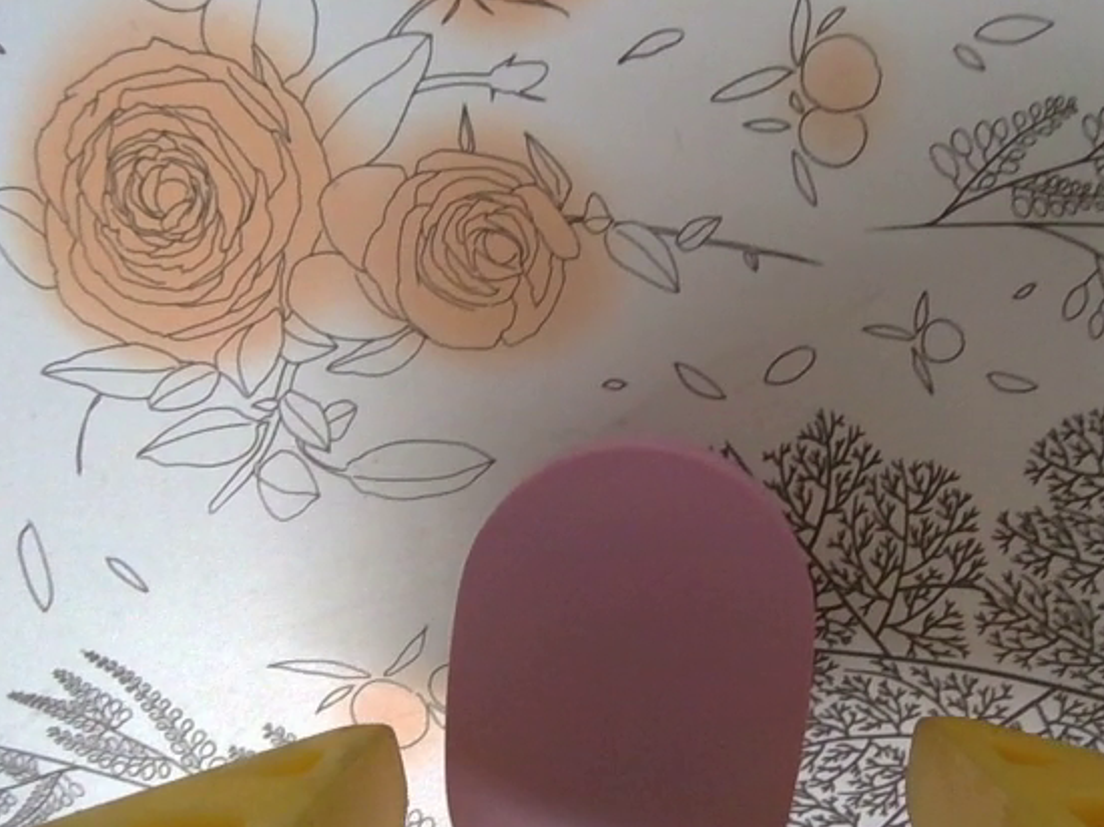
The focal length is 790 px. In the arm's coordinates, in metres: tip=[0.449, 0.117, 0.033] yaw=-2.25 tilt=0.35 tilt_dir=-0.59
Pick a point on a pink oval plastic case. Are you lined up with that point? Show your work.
Pink oval plastic case: at (629, 675)
Spot straight below the gripper: (656, 757)
Gap right in the image ≈ -0.002 m
Gap up in the image ≈ 0.012 m
Image right, in the arm's axes = (cos(yaw), sin(yaw)) = (cos(-2.25), sin(-2.25)) = (-0.628, -0.778)
Image up, in the arm's axes = (-sin(yaw), cos(yaw)) = (0.778, -0.628)
Move = gap right × image right + gap up × image up = -0.002 × (-0.628, -0.778) + 0.012 × (0.778, -0.628) = (0.011, -0.006) m
Goal = tip + move = (0.449, 0.117) + (0.011, -0.006) = (0.460, 0.111) m
Length of the move = √(0.011² + (-0.006)²) = 0.013 m
Lined up (within 0.02 m)? 0.013 < 0.02, so yes
